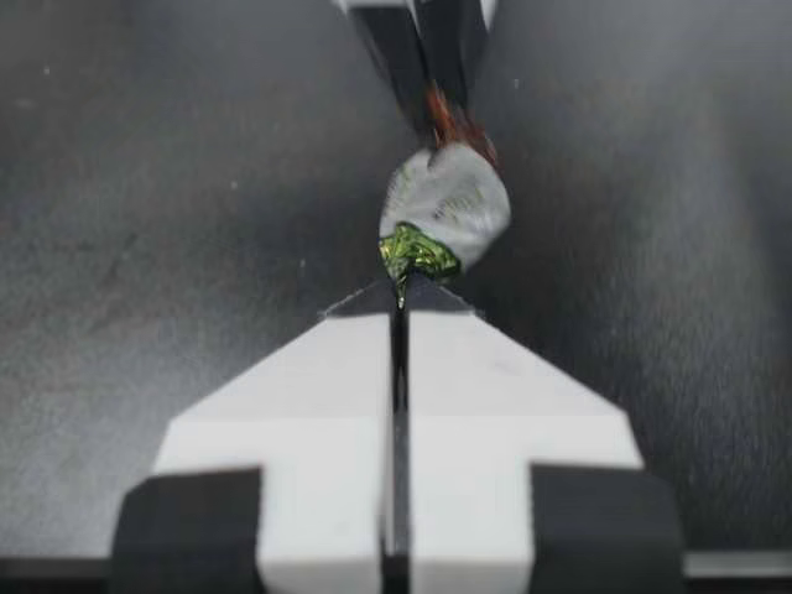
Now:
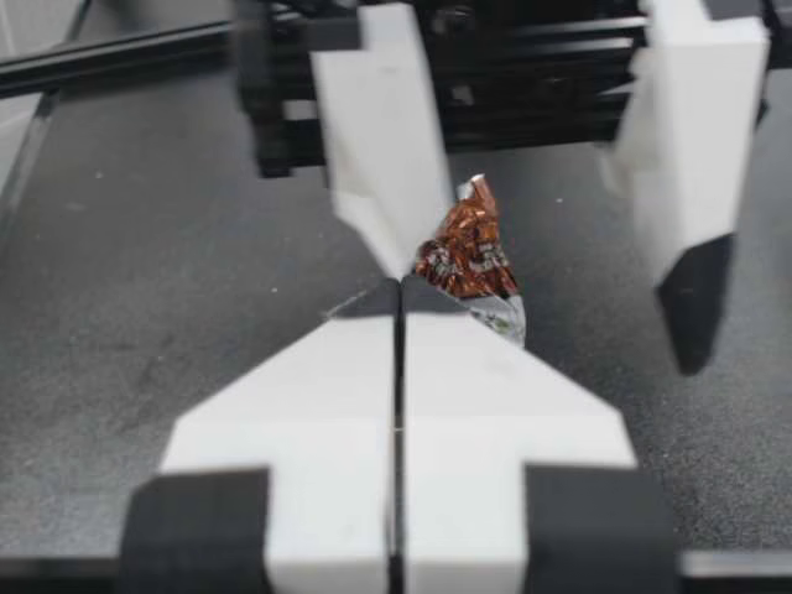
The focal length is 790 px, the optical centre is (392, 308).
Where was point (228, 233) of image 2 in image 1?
[183, 126]
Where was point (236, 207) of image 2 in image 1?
[190, 99]
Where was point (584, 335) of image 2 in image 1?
[539, 221]
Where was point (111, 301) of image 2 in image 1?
[71, 201]
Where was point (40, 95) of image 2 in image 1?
out of view
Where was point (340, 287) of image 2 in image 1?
[299, 179]
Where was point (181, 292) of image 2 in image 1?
[140, 190]
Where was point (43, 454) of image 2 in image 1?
[18, 356]
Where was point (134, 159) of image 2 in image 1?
[81, 49]
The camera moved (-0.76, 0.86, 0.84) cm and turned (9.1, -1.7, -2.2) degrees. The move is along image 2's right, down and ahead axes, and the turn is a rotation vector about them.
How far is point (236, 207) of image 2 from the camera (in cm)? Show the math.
Match in image 1: (190, 99)
Lens distortion: small
Without the rotation = (190, 99) rotated by (-9.1, 1.7, 2.2) degrees = (226, 223)
Parallax in y = 223 - 207 = 16 px
Pixels from centre = 223 - 308 = -85 px
Depth = (focal length * move down - pixels from centre * move ahead) / parallax = (790 * 0.86 - (-85) * 0.84) / 16 = (679.4 - (-71.4)) / 16 = 750.8 / 16 = 46.9 cm
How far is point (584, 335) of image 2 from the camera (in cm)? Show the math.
Match in image 1: (539, 221)
Lens distortion: small
Without the rotation = (539, 221) rotated by (-9.1, 1.7, 2.2) degrees = (564, 353)
Parallax in x = 564 - 584 = -20 px
Pixels from centre = 564 - 392 = 172 px
Depth = (focal length * move right - pixels from centre * move ahead) / parallax = (790 * (-0.76) - 172 * 0.84) / (-20) = (-600.4 - 144.48) / (-20) = -744.88 / (-20) = 37.2 cm
